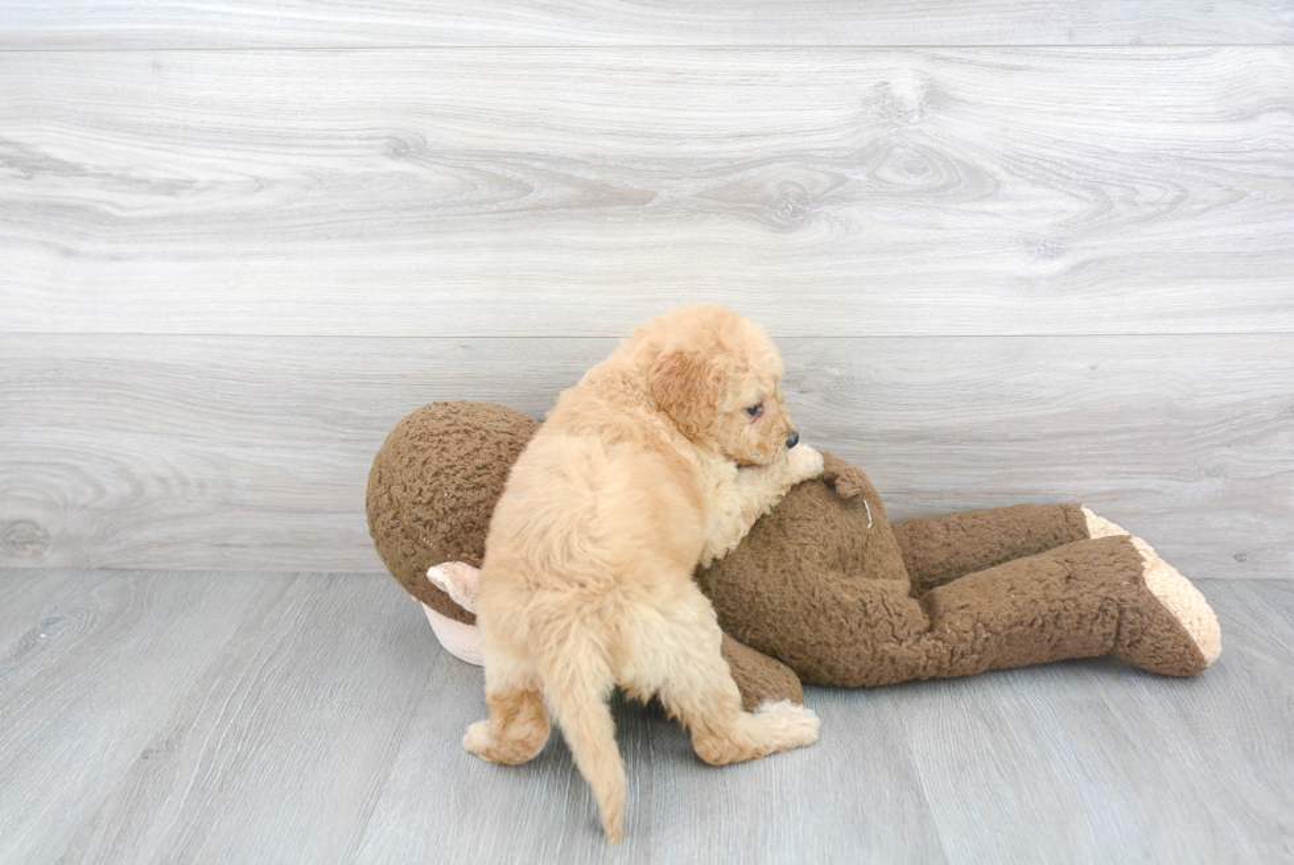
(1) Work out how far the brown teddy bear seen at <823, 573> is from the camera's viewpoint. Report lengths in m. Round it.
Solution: 0.84 m
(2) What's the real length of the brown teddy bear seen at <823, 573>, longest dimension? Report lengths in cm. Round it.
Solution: 66 cm
